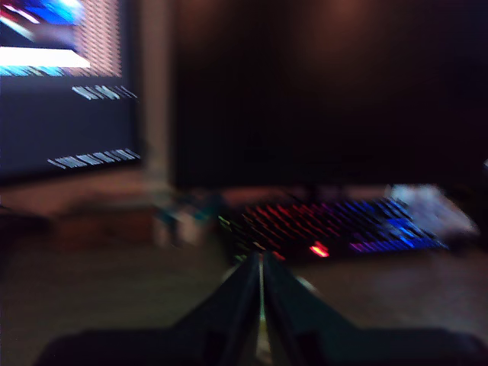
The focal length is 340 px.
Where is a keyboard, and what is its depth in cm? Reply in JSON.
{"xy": [319, 230], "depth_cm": 55.2}
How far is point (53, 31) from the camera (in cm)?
42.5
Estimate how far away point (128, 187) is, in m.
0.611
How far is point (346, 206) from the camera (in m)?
0.631
